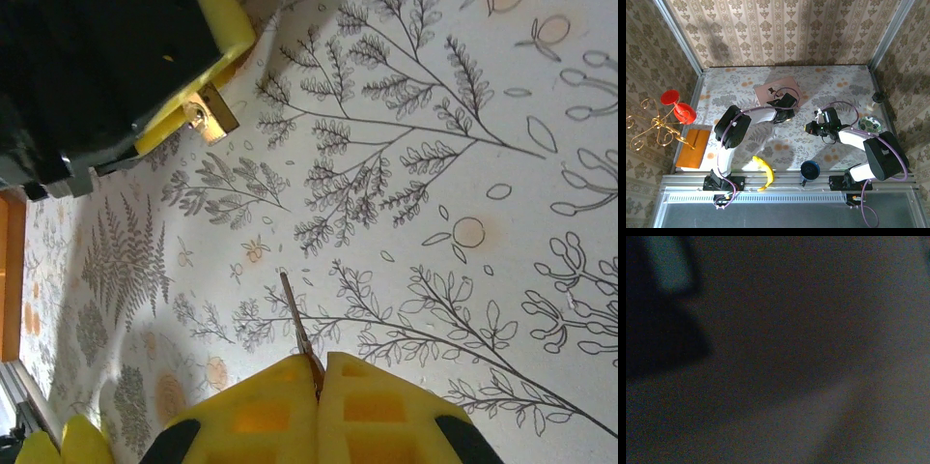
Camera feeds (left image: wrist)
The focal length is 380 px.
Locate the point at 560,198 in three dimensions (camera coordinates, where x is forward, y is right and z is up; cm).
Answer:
(9.3, 6.2, 0.8)

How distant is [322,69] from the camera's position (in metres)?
0.144

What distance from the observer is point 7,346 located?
0.497 metres

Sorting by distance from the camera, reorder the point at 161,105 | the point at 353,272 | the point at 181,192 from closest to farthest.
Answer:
the point at 161,105 < the point at 353,272 < the point at 181,192

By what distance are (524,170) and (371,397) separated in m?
0.070

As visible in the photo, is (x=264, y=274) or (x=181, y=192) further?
(x=181, y=192)

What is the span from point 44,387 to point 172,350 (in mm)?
305

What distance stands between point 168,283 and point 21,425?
1.351ft

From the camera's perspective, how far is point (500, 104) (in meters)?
0.102

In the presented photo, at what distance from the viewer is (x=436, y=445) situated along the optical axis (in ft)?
0.181

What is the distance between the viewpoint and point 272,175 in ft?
0.535

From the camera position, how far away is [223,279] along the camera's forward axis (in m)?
0.188

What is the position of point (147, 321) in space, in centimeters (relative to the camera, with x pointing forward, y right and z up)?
(24.4, -10.7, -5.8)

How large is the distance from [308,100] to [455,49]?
0.193 feet

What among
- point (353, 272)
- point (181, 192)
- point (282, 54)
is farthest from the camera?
point (181, 192)

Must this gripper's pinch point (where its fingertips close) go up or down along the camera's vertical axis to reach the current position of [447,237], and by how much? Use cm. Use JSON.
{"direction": "up", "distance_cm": 3.4}

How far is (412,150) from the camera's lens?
11.9 centimetres

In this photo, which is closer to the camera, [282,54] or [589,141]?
[589,141]

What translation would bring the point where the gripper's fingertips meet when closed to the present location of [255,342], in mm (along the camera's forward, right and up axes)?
(78, -27, -15)

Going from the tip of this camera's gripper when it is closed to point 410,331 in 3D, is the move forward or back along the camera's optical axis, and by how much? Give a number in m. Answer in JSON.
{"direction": "forward", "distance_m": 0.027}

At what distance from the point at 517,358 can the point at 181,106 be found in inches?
5.82

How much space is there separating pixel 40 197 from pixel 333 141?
0.112 meters

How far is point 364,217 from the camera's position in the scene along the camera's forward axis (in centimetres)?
13.2

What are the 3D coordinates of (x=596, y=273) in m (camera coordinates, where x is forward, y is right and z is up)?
(0.088, 0.067, -0.010)

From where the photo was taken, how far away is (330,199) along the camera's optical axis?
0.142 meters

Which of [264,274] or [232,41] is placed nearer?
[232,41]

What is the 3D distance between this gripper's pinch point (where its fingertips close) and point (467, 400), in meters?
0.048
